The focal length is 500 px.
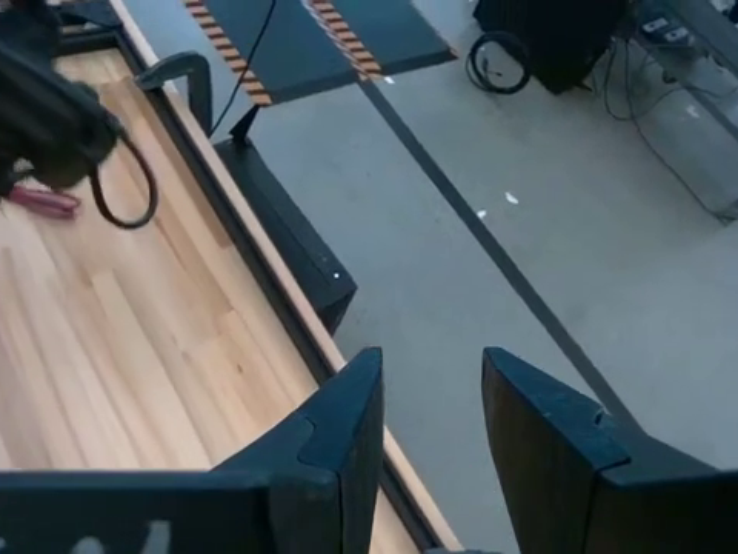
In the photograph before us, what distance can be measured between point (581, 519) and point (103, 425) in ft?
1.721

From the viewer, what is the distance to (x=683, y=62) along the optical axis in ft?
8.041

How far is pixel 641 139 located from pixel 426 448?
6.254 ft

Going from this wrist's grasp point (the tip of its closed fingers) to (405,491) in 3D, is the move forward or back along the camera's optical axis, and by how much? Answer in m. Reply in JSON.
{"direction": "forward", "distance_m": 0.410}

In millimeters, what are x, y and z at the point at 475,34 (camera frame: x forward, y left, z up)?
(2460, -528, 1192)

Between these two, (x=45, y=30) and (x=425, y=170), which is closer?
(x=45, y=30)

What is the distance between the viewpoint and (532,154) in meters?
2.134

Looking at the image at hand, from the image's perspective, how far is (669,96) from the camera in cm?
262.7

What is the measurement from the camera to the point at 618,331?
1.808 m

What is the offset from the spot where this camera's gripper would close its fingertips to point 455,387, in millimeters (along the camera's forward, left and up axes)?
(1426, -253, -318)

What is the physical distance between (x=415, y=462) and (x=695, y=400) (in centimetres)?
110.5

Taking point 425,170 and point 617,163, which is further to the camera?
point 617,163

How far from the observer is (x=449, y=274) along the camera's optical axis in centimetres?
172.9

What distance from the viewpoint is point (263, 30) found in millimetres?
2050

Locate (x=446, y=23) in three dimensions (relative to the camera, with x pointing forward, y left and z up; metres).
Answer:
(2.428, -0.378, 1.226)

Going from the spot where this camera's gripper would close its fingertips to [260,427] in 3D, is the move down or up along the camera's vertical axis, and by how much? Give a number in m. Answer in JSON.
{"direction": "down", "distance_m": 0.136}

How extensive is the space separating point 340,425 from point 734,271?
8.537ft

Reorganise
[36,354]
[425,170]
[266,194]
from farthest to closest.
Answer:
[425,170] → [266,194] → [36,354]

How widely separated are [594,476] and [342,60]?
7.413ft

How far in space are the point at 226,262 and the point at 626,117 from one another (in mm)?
2467

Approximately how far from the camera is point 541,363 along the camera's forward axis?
5.430 feet

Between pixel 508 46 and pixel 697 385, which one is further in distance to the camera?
pixel 508 46

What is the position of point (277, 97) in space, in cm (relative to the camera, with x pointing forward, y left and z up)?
(192.8, 34.5, 67.9)

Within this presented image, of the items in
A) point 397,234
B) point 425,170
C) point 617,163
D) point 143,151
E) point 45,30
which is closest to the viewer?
point 45,30

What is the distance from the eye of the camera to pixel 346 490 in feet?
0.203

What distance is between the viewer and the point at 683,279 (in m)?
2.020

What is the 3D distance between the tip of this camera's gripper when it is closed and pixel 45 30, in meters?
0.345
